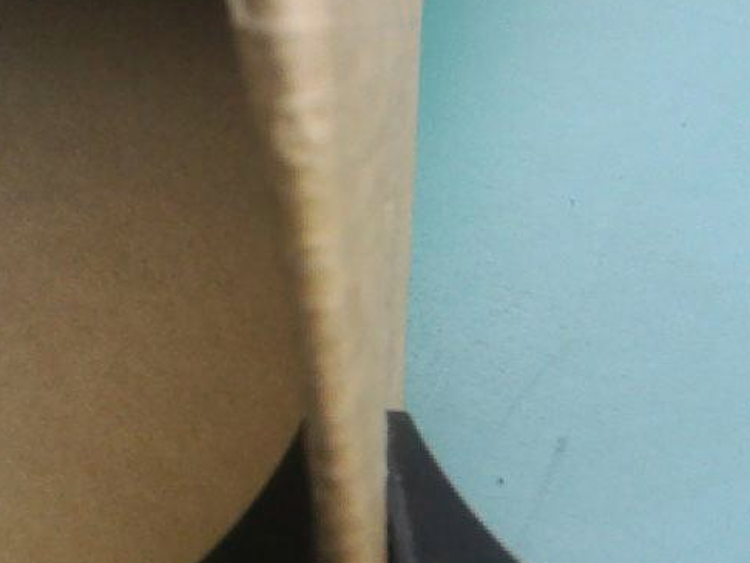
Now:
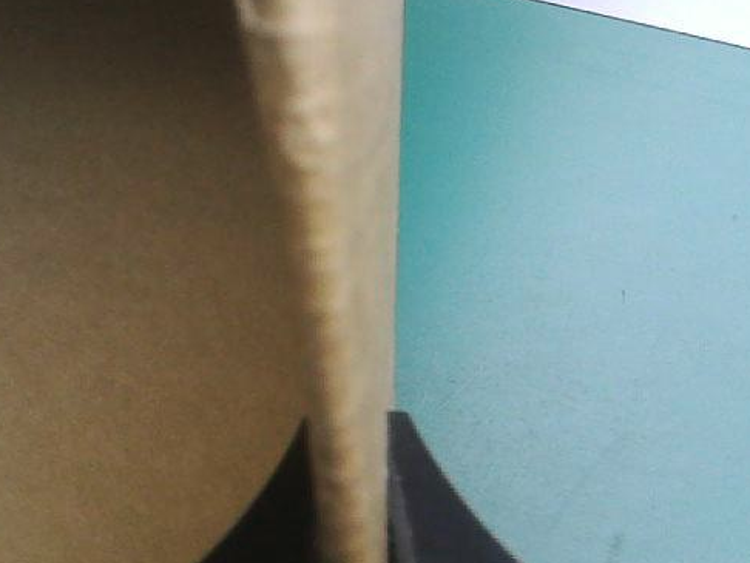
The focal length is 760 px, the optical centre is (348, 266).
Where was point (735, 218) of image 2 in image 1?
[684, 124]
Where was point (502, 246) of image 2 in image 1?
[452, 155]
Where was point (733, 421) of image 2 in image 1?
[677, 325]
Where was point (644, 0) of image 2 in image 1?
out of view
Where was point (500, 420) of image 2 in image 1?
[449, 330]
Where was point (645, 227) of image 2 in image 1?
[596, 134]
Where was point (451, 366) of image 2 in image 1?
[400, 278]
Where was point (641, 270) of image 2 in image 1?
[590, 178]
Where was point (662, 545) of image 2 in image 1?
[605, 445]
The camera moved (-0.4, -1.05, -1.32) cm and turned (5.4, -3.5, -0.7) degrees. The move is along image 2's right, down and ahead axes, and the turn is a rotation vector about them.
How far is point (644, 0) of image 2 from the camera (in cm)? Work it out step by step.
Match in image 1: out of view, so can't triangulate
Depth ≈ 57.6 cm
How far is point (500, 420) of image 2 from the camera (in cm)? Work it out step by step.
Match in image 1: (449, 330)
Lens distortion: small
Corrected for the turn = (449, 330) rotated by (-5.4, 3.5, 0.7) degrees = (497, 406)
Parallax in y = 406 - 420 = -14 px
Pixels from centre = 406 - 266 = 140 px
Depth = (focal length × move down - pixels from centre × move ahead) / parallax = (760 × (-1.05) - 140 × (-1.32)) / (-14) = (-798 - (-184.8)) / (-14) = -613.2 / (-14) = 43.8 cm
